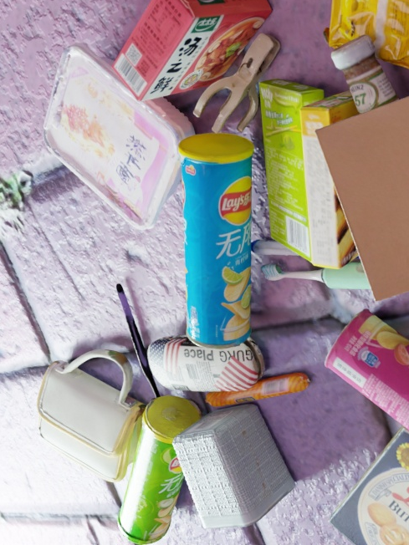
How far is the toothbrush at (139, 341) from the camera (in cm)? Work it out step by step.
Opposite edges: (120, 284), (155, 397)
True size across the view ≈ 14.8 cm
Size in pixels = sqrt((155 - 120)^2 + (397 - 284)^2) = 118 px
Focal length ≈ 770 px
Distance = focal length * true size / size in pixels = 770 * 14.8 / 118 = 96.6 cm
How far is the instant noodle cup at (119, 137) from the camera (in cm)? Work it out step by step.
Opposite edges: (51, 97), (177, 181)
True size across the view ≈ 16.1 cm
Size in pixels = sqrt((177 - 51)^2 + (181 - 97)^2) = 151 px
Distance = focal length * true size / size in pixels = 770 * 16.1 / 151 = 82.1 cm
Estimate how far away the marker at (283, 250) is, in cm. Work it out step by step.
Opposite edges: (252, 247), (356, 250)
True size across the view ≈ 10.3 cm
Size in pixels = sqrt((356 - 252)^2 + (250 - 247)^2) = 104 px
Distance = focal length * true size / size in pixels = 770 * 10.3 / 104 = 76.3 cm
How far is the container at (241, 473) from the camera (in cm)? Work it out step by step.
Opposite edges: (205, 415), (256, 521)
True size across the view ≈ 13.6 cm
Size in pixels = sqrt((256 - 205)^2 + (521 - 415)^2) = 118 px
Distance = focal length * true size / size in pixels = 770 * 13.6 / 118 = 88.7 cm
